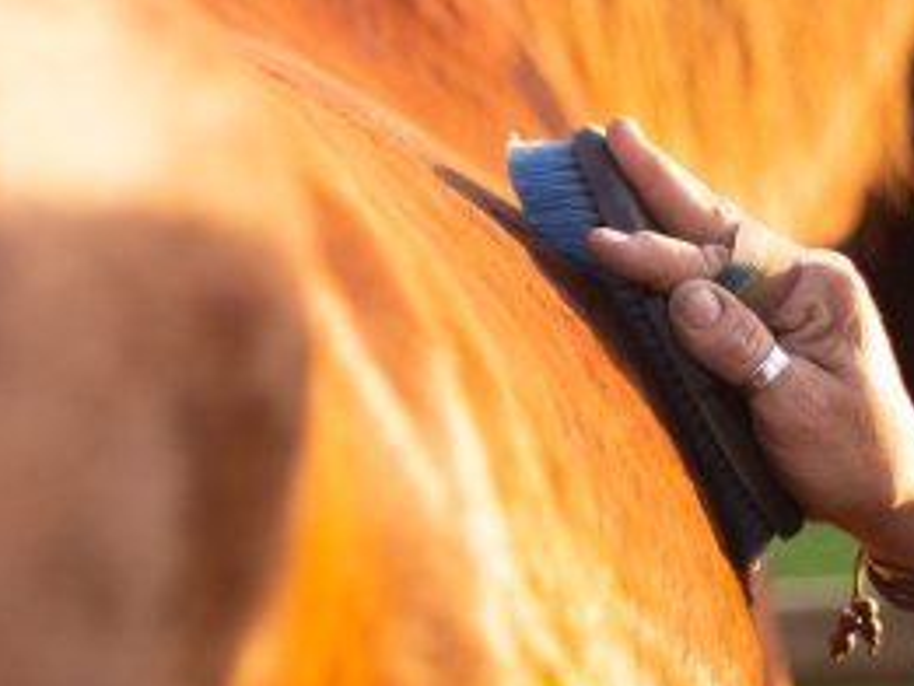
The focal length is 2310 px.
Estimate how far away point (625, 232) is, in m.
0.815
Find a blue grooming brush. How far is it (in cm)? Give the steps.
Pixel: (670, 372)
Edge pixels: (544, 141), (765, 551)
Size in the image = sqrt((765 - 544)**2 + (551 - 141)**2) = 466 px
Real size ~ 16.7 cm
Depth = focal length * real size / size in the image = 2310 * 16.7 / 466 = 82.8 cm
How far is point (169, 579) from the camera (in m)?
0.547
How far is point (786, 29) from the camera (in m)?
1.158
